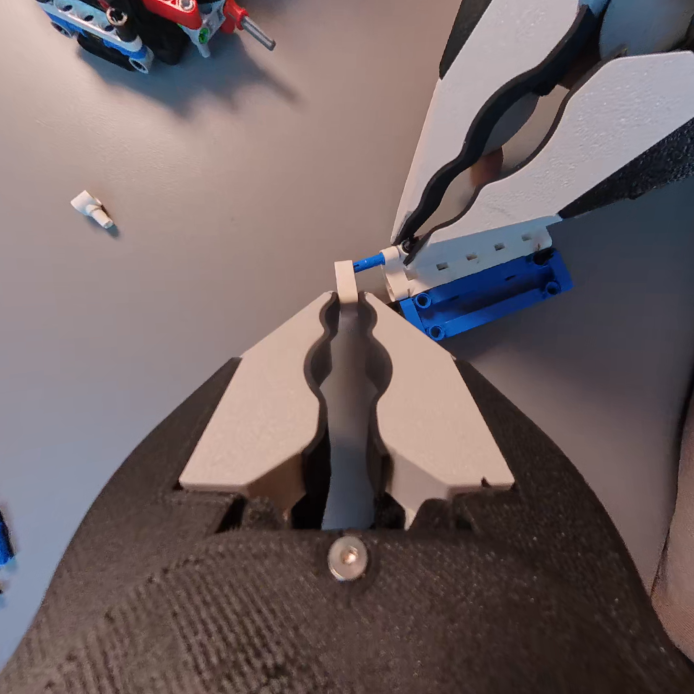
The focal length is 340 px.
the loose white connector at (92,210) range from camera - 0.143 m
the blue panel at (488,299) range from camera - 0.163 m
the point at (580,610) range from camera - 0.047 m
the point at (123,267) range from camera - 0.152 m
